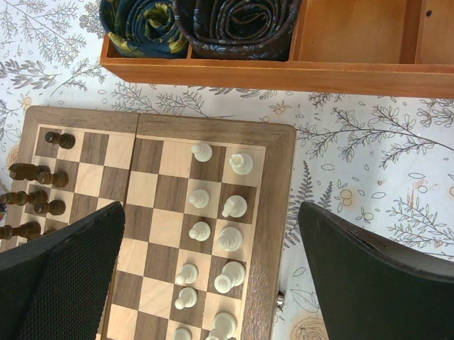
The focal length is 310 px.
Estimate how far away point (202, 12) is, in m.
0.250
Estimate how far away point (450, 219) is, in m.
0.231
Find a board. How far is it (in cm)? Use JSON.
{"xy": [142, 172], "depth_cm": 28.2}
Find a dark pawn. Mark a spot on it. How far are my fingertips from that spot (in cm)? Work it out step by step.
Where the fingertips would meet: pixel (212, 210), depth ≈ 14.9 cm
Dark pawn: pixel (63, 140), depth ≈ 30.2 cm
Forward = object depth − fingertip depth = 30.2 − 14.9 = 15.3 cm
Right of the fingertips ≈ -14.8 cm
Down from the fingertips ≈ -5.0 cm
Straight-line distance = √(forward² + right² + down²) = √(15.3² + (-14.8)² + (-5.0)²) = 21.9 cm
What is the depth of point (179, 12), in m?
0.231
